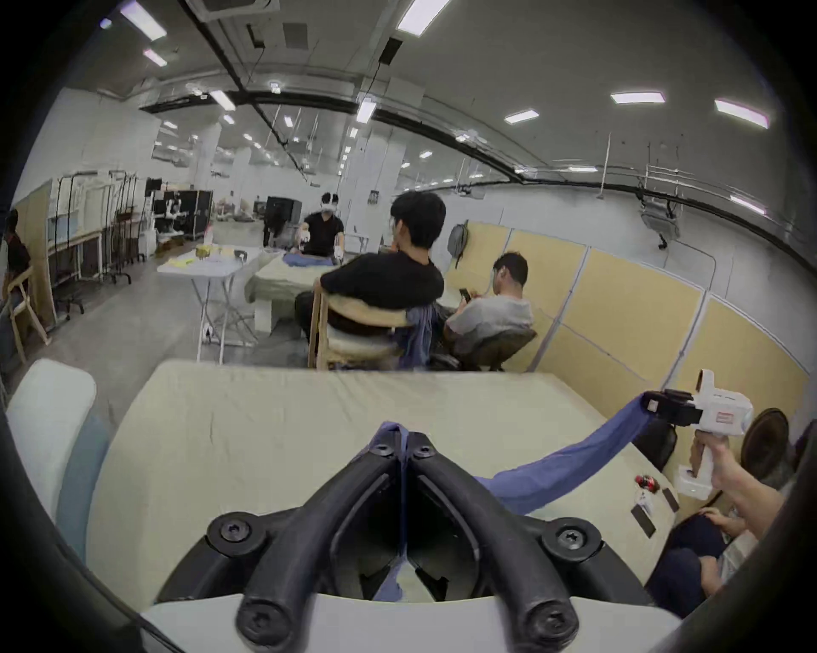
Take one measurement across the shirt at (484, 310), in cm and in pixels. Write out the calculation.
True size: about 21.0 cm
Opposite edges: (479, 297), (494, 335)
Apparent size = sqrt((494 - 479)^2 + (335 - 297)^2) = 41 px
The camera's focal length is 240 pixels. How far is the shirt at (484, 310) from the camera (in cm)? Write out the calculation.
Depth = focal length * true size / apparent size = 240 * 21.0 / 41 = 122.9 cm
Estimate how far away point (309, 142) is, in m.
5.068
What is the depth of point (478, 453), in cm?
65.6
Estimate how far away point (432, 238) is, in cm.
91.7
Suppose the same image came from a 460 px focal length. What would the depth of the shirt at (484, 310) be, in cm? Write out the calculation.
Depth = focal length * true size / apparent size = 460 * 21.0 / 41 = 235.6 cm
